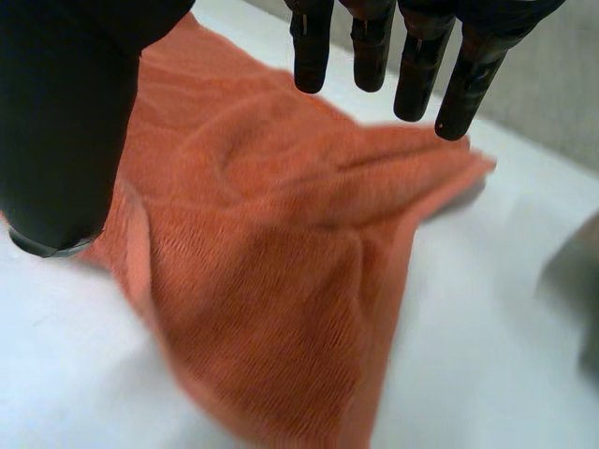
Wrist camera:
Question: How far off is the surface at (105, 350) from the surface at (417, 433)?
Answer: 154 mm

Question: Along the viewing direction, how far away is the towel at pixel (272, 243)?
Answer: 238 mm

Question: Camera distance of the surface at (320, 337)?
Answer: 202 mm

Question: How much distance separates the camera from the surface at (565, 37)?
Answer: 496 mm

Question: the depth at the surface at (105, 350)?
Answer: 167 mm

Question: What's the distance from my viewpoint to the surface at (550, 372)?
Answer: 232 mm

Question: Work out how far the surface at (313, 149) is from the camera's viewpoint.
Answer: 333 mm

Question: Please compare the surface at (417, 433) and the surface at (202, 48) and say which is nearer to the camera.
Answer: the surface at (417, 433)

